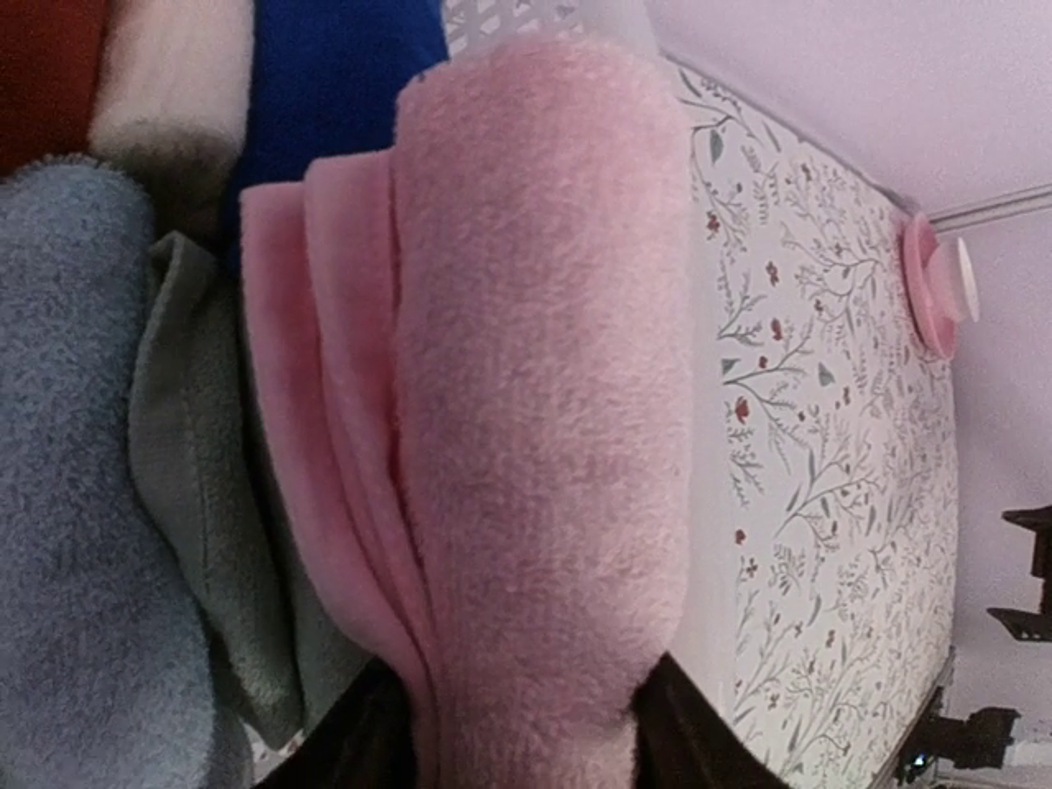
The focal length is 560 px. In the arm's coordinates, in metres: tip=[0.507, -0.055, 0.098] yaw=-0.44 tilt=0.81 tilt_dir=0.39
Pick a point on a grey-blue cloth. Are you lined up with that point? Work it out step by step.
Grey-blue cloth: pixel (66, 526)
Going straight down, the gripper lands at: (523, 670)
Gap right in the image ~ -0.080 m
Gap up in the image ~ 0.023 m
Image right, in the arm's axes = (cos(yaw), sin(yaw)) = (cos(-0.44), sin(-0.44)) = (0.905, -0.426)
Image up, in the arm's axes = (-sin(yaw), cos(yaw)) = (0.426, 0.905)
Move = gap right * image right + gap up * image up = -0.080 * (0.905, -0.426) + 0.023 * (0.426, 0.905) = (-0.063, 0.055) m
New position = tip + move = (0.507, -0.055) + (-0.063, 0.055) = (0.444, 0.000) m
Distance to move = sqrt((-0.063)**2 + 0.055**2) = 0.084 m
Lined up (within 0.02 m)? 0.084 >= 0.02, so no
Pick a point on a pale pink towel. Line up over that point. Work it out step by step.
Pale pink towel: pixel (543, 380)
Going straight down, the gripper lands at: (523, 670)
Gap right in the image ~ -0.014 m, after correcting for the viewing angle (in raw pixels, the point is right of the landing spot)
Gap up in the image ~ 0.050 m
Image right, in the arm's axes = (cos(yaw), sin(yaw)) = (cos(-0.44), sin(-0.44)) = (0.905, -0.426)
Image up, in the arm's axes = (-sin(yaw), cos(yaw)) = (0.426, 0.905)
Move = gap right * image right + gap up * image up = -0.014 * (0.905, -0.426) + 0.050 * (0.426, 0.905) = (0.009, 0.051) m
New position = tip + move = (0.507, -0.055) + (0.009, 0.051) = (0.516, -0.004) m
Distance to move = sqrt(0.009**2 + 0.051**2) = 0.052 m
Lined up already (within 0.02 m)? 0.052 >= 0.02, so no
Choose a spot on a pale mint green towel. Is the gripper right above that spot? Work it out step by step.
Pale mint green towel: pixel (198, 493)
Going straight down, the gripper lands at: (523, 670)
Gap right in the image ~ -0.052 m
Gap up in the image ~ 0.031 m
Image right, in the arm's axes = (cos(yaw), sin(yaw)) = (cos(-0.44), sin(-0.44)) = (0.905, -0.426)
Image up, in the arm's axes = (-sin(yaw), cos(yaw)) = (0.426, 0.905)
Move = gap right * image right + gap up * image up = -0.052 * (0.905, -0.426) + 0.031 * (0.426, 0.905) = (-0.034, 0.050) m
New position = tip + move = (0.507, -0.055) + (-0.034, 0.050) = (0.473, -0.005) m
Distance to move = sqrt((-0.034)**2 + 0.050**2) = 0.060 m
Lined up (within 0.02 m)? 0.060 >= 0.02, so no
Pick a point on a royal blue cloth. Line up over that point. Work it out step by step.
Royal blue cloth: pixel (336, 83)
Going straight down, the gripper lands at: (523, 670)
Gap right in the image ~ -0.033 m
Gap up in the image ~ 0.126 m
Image right, in the arm's axes = (cos(yaw), sin(yaw)) = (cos(-0.44), sin(-0.44)) = (0.905, -0.426)
Image up, in the arm's axes = (-sin(yaw), cos(yaw)) = (0.426, 0.905)
Move = gap right * image right + gap up * image up = -0.033 * (0.905, -0.426) + 0.126 * (0.426, 0.905) = (0.024, 0.128) m
New position = tip + move = (0.507, -0.055) + (0.024, 0.128) = (0.531, 0.073) m
Distance to move = sqrt(0.024**2 + 0.128**2) = 0.130 m
Lined up already (within 0.02 m)? 0.130 >= 0.02, so no
